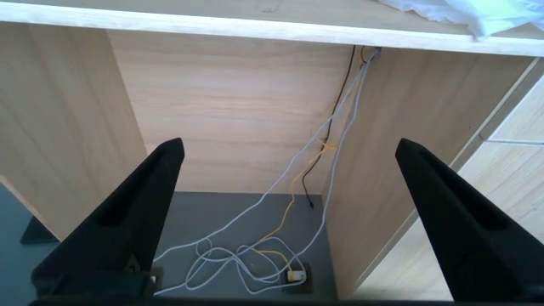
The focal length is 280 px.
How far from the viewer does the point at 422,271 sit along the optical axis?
78.7 centimetres

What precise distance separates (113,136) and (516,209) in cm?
101.0

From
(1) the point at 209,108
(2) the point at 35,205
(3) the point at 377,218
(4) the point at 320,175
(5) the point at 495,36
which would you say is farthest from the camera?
(4) the point at 320,175

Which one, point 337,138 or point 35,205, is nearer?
point 35,205

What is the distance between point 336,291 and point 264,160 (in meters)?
0.58

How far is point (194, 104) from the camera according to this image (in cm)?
96.7

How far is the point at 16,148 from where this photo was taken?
50.8cm

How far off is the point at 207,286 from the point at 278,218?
1.282 feet

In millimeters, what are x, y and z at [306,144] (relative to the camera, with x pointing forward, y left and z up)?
(1112, -133, 59)

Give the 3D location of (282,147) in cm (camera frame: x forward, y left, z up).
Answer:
(112.4, -4.0, 4.9)

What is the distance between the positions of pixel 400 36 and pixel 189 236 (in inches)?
43.24

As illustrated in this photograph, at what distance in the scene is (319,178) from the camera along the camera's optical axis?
124.8 cm

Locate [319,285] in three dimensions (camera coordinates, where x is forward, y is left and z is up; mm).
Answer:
(1100, -181, -484)

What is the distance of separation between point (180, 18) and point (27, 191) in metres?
0.50

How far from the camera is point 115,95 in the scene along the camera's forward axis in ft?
2.77

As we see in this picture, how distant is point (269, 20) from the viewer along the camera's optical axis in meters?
0.28

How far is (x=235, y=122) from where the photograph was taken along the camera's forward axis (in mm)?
1028

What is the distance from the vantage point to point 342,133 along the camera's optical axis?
105.4 cm

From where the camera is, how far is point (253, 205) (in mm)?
1279

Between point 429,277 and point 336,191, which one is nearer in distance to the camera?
point 429,277

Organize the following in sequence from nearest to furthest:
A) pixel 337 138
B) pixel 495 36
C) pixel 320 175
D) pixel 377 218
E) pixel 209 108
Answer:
pixel 495 36 → pixel 377 218 → pixel 209 108 → pixel 337 138 → pixel 320 175

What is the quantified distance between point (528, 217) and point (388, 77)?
0.42 meters

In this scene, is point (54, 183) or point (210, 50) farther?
point (210, 50)
